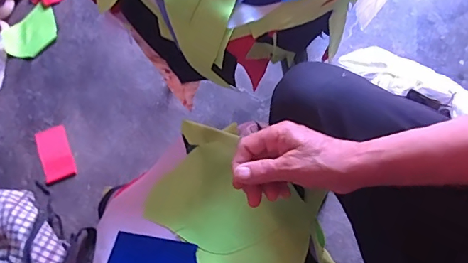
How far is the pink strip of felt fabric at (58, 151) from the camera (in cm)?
91.1
